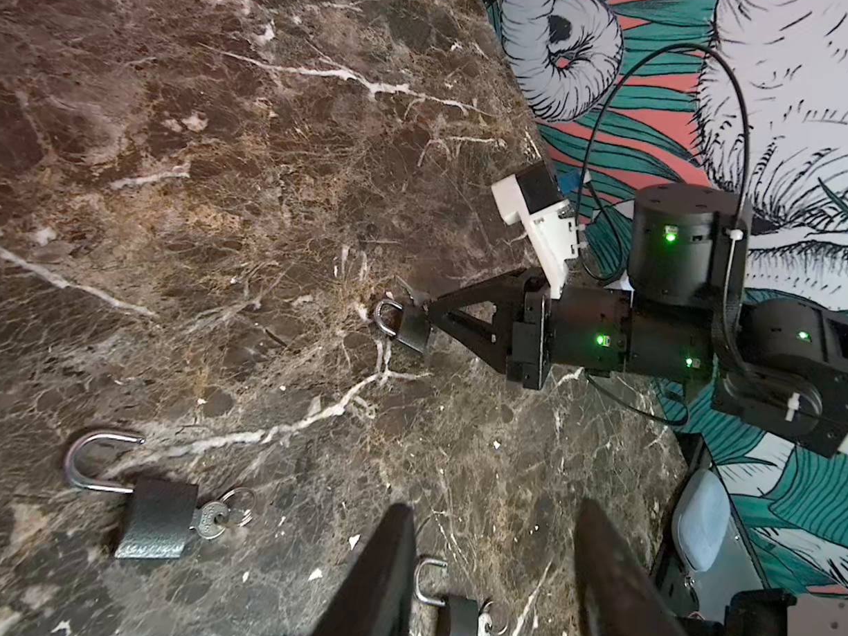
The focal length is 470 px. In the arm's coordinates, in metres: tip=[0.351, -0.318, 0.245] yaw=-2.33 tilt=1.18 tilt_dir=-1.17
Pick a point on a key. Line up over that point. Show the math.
Key: pixel (212, 520)
Spot straight below the gripper: (170, 551)
Gap right in the image: about 0.017 m
Gap up in the image: about 0.014 m
Image right, in the arm's axes = (cos(yaw), sin(yaw)) = (cos(-2.33), sin(-2.33)) = (-0.688, -0.725)
Image up, in the arm's axes = (-sin(yaw), cos(yaw)) = (0.725, -0.688)
Move = gap right * image right + gap up * image up = 0.017 * (-0.688, -0.725) + 0.014 * (0.725, -0.688) = (-0.002, -0.022) m
New position = tip + move = (0.351, -0.318) + (-0.002, -0.022) = (0.349, -0.340) m
Length of the move = sqrt((-0.002)^2 + (-0.022)^2) = 0.022 m
Lined up to begin with (within 0.02 m)? 0.022 >= 0.02, so no
